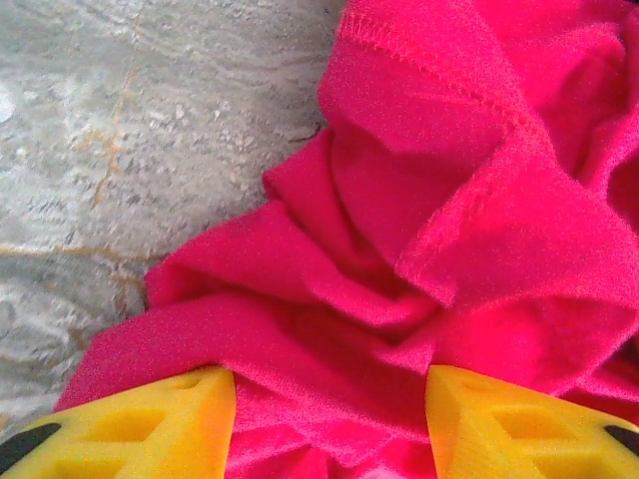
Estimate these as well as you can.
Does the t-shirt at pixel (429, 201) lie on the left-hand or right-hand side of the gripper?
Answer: Right
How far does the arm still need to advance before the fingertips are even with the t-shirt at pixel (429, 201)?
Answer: ~1.1 cm
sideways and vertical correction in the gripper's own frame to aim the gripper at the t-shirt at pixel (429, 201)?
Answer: 2.1 cm right / 4.3 cm up
